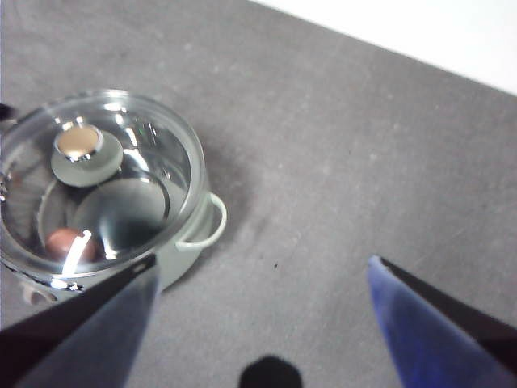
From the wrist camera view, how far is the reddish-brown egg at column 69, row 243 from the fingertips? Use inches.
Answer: 14.3
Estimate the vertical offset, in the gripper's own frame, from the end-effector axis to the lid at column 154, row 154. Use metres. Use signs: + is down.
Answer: 0.061
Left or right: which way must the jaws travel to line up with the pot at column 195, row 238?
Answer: left
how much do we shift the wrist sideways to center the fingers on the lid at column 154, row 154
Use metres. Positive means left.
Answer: 0.151
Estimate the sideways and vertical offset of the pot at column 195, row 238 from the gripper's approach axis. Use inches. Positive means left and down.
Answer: (3.0, 4.8)
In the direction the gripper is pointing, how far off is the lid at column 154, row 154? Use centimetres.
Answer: 37.3
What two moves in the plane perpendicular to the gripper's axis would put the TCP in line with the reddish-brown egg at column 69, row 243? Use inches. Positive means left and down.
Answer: (8.8, 5.2)
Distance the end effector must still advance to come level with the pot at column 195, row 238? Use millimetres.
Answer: 245
